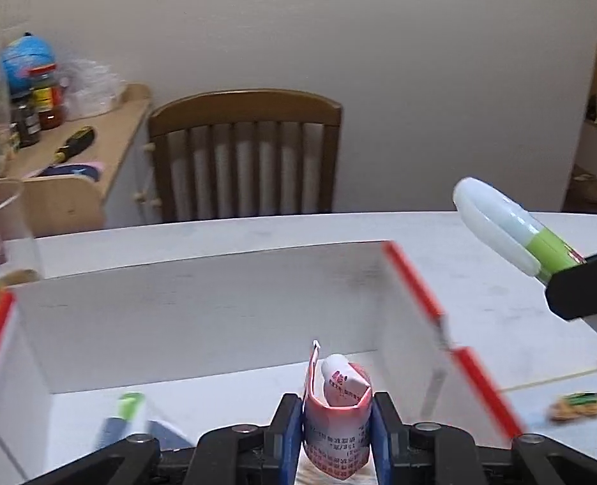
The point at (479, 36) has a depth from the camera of 1146 millimetres.
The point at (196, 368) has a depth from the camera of 360 millimetres.
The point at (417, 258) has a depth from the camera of 523 millimetres.
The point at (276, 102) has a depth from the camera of 1081 millimetres.
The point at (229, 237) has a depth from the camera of 559 millimetres.
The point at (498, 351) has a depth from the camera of 394 millimetres.
